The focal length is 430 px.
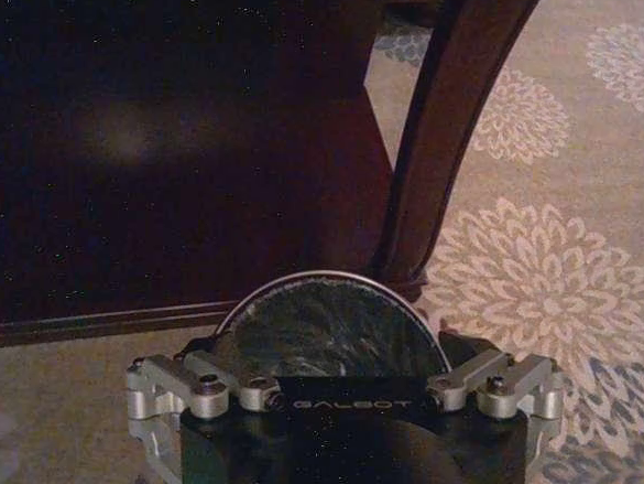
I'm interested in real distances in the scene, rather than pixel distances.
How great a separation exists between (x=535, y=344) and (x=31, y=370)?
2.454 ft

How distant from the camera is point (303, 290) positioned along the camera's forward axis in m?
0.429

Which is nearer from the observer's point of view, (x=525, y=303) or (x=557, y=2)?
(x=525, y=303)

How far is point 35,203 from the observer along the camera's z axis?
636 millimetres

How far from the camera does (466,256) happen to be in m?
0.760

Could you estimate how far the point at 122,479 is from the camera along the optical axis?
1.755 feet

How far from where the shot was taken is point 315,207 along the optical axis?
0.698 meters

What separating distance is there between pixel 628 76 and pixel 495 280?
2.519 feet

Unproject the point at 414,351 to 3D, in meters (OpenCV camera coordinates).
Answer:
(0.093, 0.109, 0.433)

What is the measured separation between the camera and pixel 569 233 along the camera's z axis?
0.814 meters

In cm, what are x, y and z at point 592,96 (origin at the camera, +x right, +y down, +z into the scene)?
(65.4, -35.2, 103.7)

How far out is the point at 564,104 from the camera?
3.311ft

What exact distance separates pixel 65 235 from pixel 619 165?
3.507 feet

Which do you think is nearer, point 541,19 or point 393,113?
point 393,113

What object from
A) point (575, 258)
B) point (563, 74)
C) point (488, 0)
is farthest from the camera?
point (563, 74)

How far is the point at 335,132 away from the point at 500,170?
0.357 meters

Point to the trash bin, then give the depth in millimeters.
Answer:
[331,326], 482 millimeters

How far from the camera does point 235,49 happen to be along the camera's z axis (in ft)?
2.222
